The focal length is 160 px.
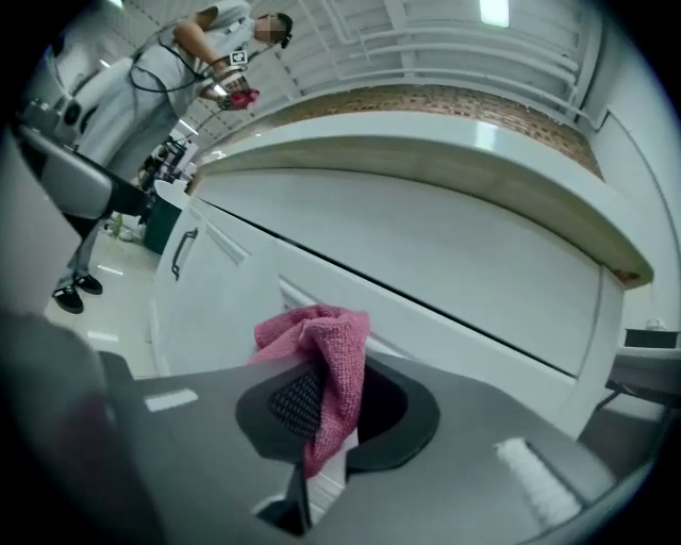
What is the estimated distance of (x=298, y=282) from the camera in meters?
0.134

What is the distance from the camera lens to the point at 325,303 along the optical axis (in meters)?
0.120

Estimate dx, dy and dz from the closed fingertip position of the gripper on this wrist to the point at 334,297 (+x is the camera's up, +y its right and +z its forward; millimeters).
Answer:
(31, 2, 12)

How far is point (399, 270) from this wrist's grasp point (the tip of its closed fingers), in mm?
70

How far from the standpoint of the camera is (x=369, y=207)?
133 millimetres

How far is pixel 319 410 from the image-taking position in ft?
0.245

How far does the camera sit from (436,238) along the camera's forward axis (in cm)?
10.4

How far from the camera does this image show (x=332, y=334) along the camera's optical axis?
7.4 cm

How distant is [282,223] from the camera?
6.67 inches

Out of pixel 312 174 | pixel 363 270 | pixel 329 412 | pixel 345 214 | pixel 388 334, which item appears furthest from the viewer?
pixel 312 174

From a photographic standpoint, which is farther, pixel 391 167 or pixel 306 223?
pixel 306 223

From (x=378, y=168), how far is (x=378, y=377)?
160mm

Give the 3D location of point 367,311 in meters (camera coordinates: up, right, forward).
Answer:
(-0.029, 0.018, 0.106)

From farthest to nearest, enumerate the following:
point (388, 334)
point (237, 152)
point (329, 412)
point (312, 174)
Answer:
point (237, 152) > point (312, 174) > point (388, 334) > point (329, 412)

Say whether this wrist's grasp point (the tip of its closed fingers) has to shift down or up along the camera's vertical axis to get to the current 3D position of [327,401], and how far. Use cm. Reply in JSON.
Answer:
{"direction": "down", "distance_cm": 2.1}

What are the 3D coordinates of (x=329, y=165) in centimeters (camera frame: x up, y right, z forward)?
(11.6, -1.4, 16.3)

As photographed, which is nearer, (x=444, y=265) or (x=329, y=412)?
(x=329, y=412)

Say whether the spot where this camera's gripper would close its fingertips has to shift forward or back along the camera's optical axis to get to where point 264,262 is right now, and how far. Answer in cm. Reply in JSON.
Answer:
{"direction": "forward", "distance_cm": 5.3}

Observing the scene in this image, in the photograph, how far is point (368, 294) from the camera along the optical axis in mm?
109

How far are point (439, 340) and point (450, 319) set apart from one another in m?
0.014

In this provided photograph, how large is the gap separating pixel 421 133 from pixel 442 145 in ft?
0.056

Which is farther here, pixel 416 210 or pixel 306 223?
pixel 306 223

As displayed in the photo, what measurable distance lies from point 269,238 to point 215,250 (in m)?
0.138

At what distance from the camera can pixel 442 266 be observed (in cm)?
9.8

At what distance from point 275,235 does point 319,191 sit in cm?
7.0

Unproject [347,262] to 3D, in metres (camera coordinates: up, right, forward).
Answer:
(0.005, 0.004, 0.126)

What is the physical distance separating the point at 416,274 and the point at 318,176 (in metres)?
0.150
